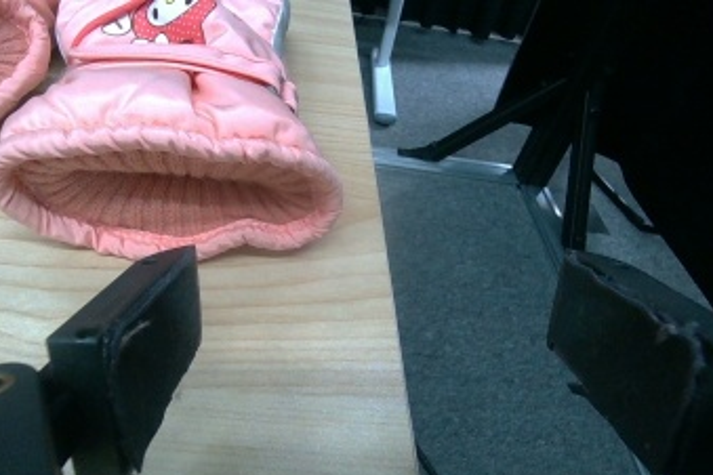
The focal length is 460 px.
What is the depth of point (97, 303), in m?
0.07
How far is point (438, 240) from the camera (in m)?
1.08
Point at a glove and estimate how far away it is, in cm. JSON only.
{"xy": [158, 158], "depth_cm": 12.2}
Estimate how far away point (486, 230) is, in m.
1.13
